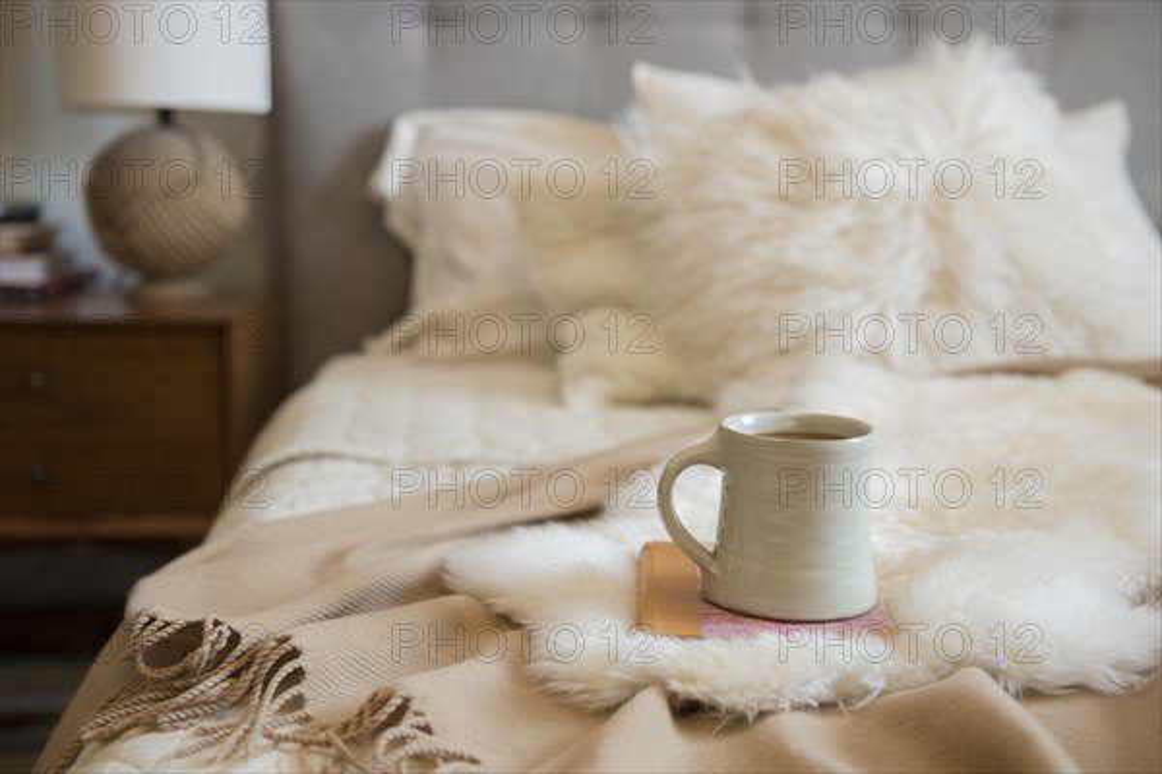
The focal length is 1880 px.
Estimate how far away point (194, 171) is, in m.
1.848
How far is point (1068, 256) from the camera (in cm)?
156.2
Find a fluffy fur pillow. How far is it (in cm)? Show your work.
Location: (889, 229)
Endpoints: (642, 229), (1157, 237)
Size in the image = √((1157 − 642)² + (237 − 229)²) = 515 px
Real size ≈ 43.0 cm
Depth = focal length × real size ÷ size in the image = 1880 × 43.0 ÷ 515 = 157.0 cm
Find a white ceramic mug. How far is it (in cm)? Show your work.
Location: (783, 515)
Endpoints: (758, 413), (808, 620)
Size in the image = √((808 − 758)² + (620 − 413)²) = 213 px
Real size ≈ 12.0 cm
Depth = focal length × real size ÷ size in the image = 1880 × 12.0 ÷ 213 = 105.9 cm
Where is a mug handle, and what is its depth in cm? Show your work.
Location: (669, 502)
Endpoints: (686, 449), (703, 571)
Size in the image = √((703 − 686)² + (571 − 449)²) = 123 px
Real size ≈ 7.1 cm
Depth = focal length × real size ÷ size in the image = 1880 × 7.1 ÷ 123 = 108.5 cm
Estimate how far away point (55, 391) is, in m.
1.775
